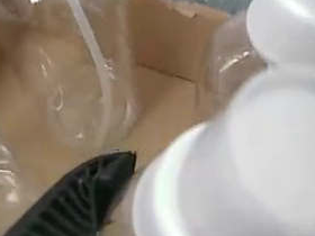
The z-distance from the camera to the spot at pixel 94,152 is 0.22 meters.
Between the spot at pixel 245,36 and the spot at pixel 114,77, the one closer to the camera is the spot at pixel 245,36.
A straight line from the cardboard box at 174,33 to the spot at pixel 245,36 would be 0.07 meters long.
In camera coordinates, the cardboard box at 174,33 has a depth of 0.20 meters.
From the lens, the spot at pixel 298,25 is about 0.11 meters away.
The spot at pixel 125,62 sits 0.19 meters from the camera.
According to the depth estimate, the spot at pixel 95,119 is 0.20 meters from the camera.
